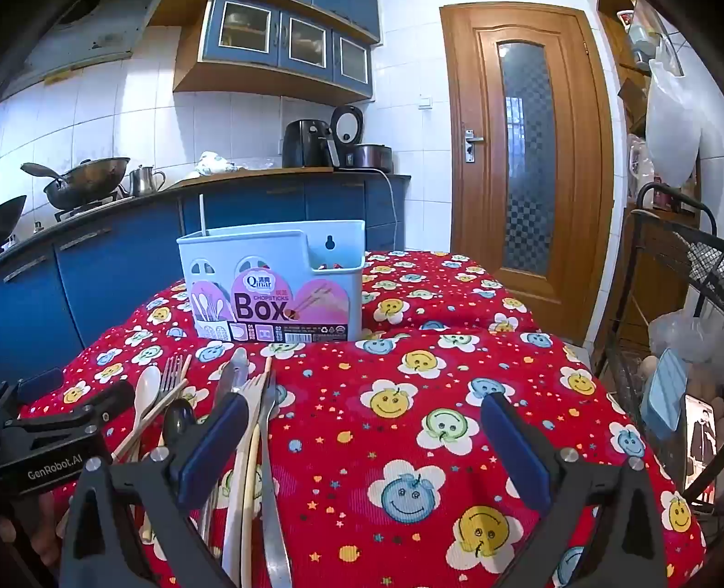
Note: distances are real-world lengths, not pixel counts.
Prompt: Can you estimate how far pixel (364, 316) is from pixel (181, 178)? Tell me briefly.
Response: It's about 117.4 cm.

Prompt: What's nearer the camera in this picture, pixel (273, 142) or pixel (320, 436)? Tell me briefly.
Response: That would be pixel (320, 436).

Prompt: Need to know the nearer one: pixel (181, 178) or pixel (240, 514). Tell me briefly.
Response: Pixel (240, 514), I think.

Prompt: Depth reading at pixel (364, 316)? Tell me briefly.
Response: It's 32.1 cm away.

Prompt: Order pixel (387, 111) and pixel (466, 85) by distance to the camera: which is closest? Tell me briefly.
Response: The closer one is pixel (466, 85).

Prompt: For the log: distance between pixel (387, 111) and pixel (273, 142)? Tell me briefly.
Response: Best guess: 69.3 cm.

